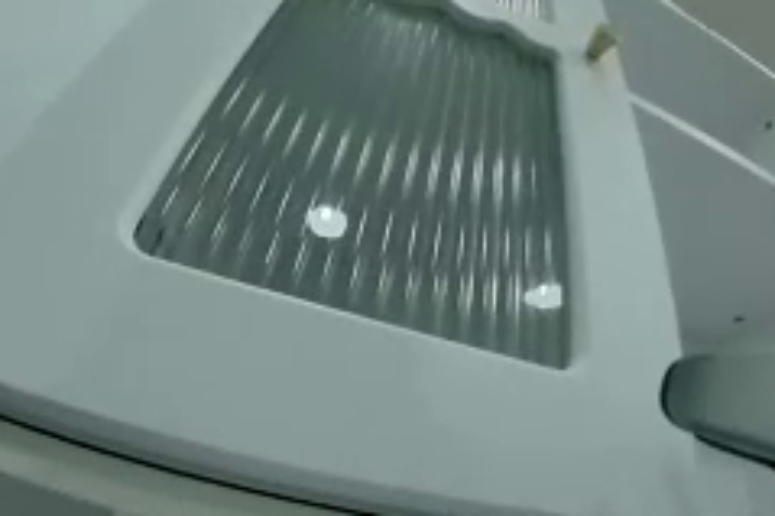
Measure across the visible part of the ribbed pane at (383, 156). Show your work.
Physical size ≈ 17.0 cm
Edge pixels: (212, 107), (562, 207)
Size in the image = √((562 - 212)² + (207 - 107)²) = 364 px
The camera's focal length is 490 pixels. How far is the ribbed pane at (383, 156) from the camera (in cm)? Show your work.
Distance from the camera = focal length · physical size / size in the image = 490 · 17.0 / 364 = 22.9 cm
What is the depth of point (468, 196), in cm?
22.4
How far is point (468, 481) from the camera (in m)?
0.15
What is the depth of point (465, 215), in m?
0.22
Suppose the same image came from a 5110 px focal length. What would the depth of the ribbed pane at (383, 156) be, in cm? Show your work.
Distance from the camera = focal length · physical size / size in the image = 5110 · 17.0 / 364 = 238.7 cm
